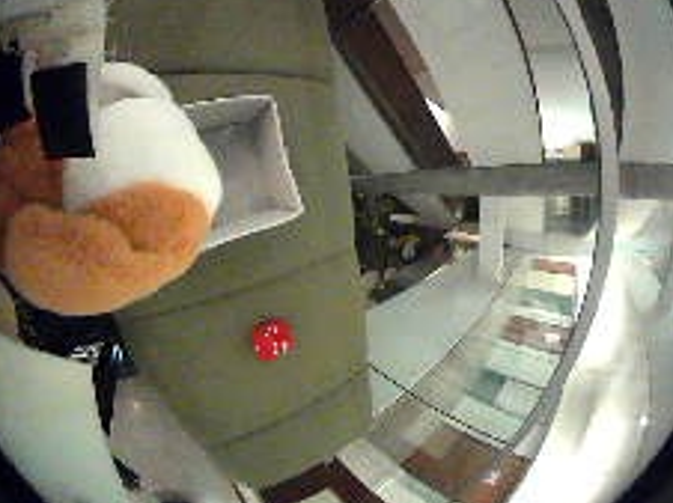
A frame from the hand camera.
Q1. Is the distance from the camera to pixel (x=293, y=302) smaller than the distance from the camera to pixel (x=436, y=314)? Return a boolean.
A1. true

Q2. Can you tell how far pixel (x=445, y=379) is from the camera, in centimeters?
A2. I'd estimate 264cm.

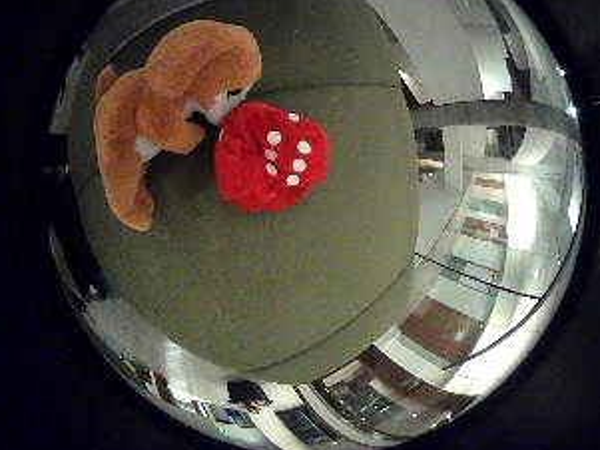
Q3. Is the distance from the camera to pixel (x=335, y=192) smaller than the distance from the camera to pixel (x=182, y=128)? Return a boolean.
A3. false

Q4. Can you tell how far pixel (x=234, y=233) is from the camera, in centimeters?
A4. I'd estimate 19cm.

